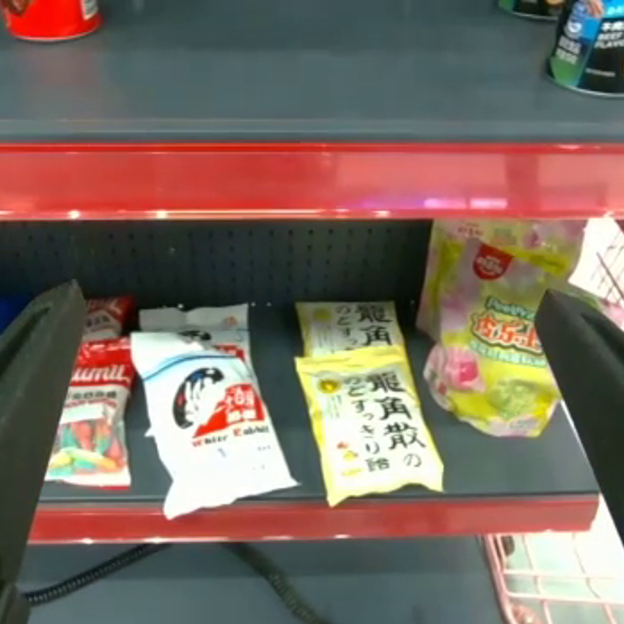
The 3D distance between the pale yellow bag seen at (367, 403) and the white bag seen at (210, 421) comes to 6.6 inches.
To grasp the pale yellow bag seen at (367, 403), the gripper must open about 4.5 inches.
